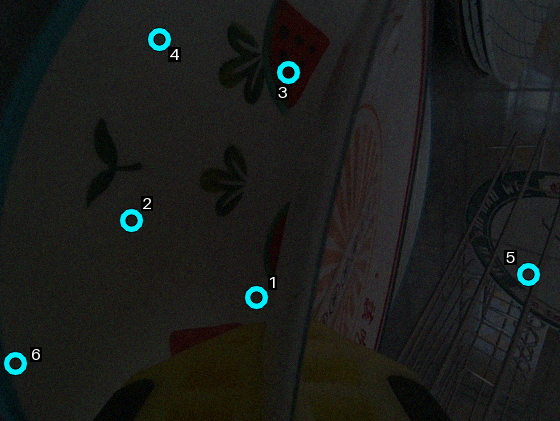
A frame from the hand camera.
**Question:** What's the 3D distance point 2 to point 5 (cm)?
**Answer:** 31.5 cm

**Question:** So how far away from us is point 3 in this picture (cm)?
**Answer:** 12.7 cm

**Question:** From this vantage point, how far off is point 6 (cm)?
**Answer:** 8.2 cm

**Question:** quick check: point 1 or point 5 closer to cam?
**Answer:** Point 1

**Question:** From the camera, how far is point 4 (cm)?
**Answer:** 9.0 cm

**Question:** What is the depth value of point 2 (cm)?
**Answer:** 9.5 cm

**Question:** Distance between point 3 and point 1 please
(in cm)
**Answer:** 8.9 cm

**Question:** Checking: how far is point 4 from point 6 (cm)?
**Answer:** 8.8 cm

